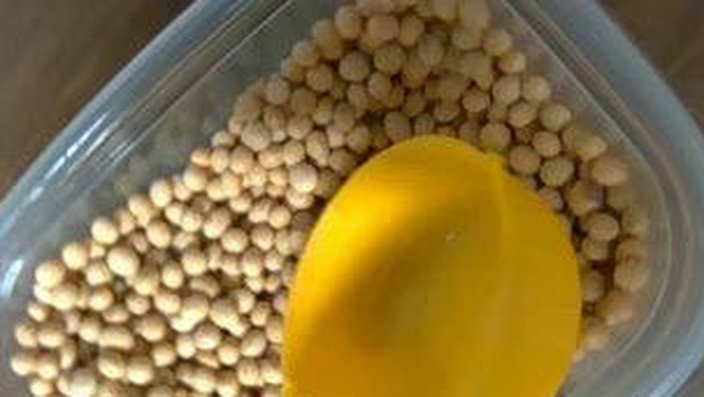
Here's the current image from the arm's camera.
Do you think the surface at (607, 26) or the surface at (52, 247) is closer to the camera? Answer in a sentence.
Answer: I'd say the surface at (607, 26).
How far apart, point to point, are the surface at (607, 26) and the surface at (609, 198)? Tell me briefly.
Answer: Somewhere around 3.4 cm.
What's the camera depth reading for the surface at (609, 198)? Answer in a sentence.
Answer: It's about 15.3 cm away.
Please report the distance between the lens and the surface at (370, 19). Tell me briefly.
Answer: 16.5 cm, roughly.
In terms of depth, which comes first from the camera: the surface at (163, 393) or the surface at (612, 168)? Answer in a sentence.
Answer: The surface at (612, 168) is closest.
What depth would a depth sensor at the camera report for the surface at (463, 59)? Answer in a sentence.
Answer: It's roughly 16.5 cm from the lens.
